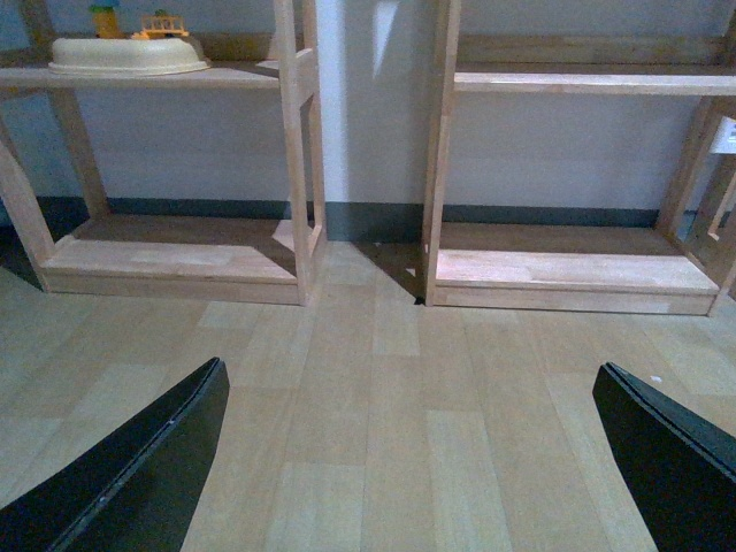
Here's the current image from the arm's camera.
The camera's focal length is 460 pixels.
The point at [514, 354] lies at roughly 87 centimeters from the camera.
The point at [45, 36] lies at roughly 97 centimeters from the camera.
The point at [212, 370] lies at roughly 9 centimeters from the camera.
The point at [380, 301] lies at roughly 101 centimeters from the camera.
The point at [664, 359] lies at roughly 87 centimeters from the camera.
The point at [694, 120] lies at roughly 105 centimeters from the camera.
